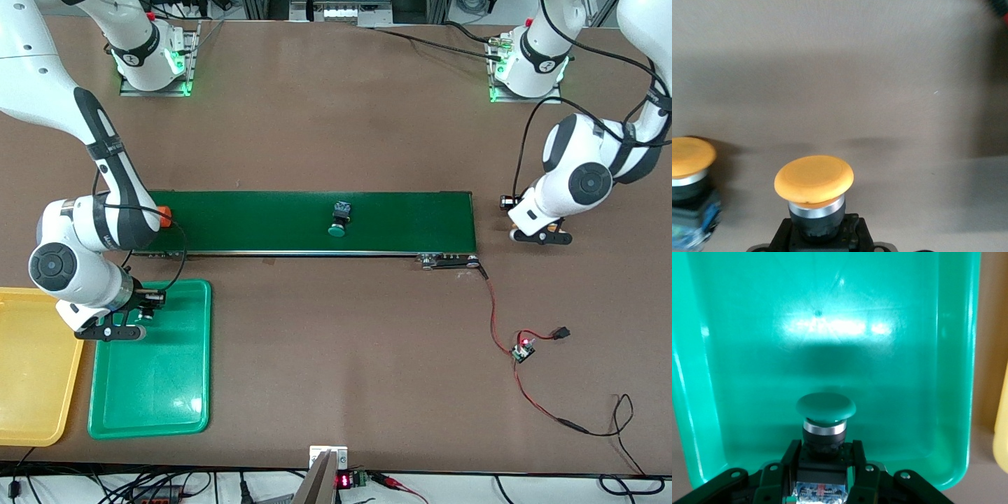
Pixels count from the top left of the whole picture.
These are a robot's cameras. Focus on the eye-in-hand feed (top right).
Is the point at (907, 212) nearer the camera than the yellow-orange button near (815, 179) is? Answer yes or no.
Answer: no
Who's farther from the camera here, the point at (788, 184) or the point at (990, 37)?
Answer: point at (990, 37)
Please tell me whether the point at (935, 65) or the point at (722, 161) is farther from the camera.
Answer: point at (722, 161)
